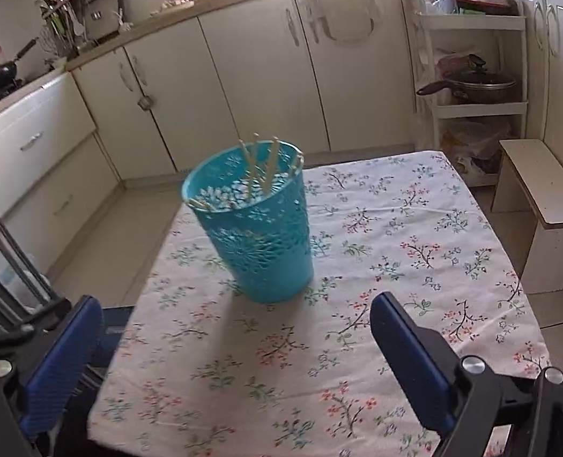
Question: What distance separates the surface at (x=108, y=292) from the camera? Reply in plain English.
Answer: 109.3 centimeters.

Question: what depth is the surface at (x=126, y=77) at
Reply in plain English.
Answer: Roughly 119.5 centimeters from the viewpoint.

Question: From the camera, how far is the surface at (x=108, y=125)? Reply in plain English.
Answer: Somewhere near 137.6 centimeters.

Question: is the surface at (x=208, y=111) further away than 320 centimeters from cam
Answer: No.

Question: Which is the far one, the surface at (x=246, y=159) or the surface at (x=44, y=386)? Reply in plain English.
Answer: Probably the surface at (x=246, y=159).

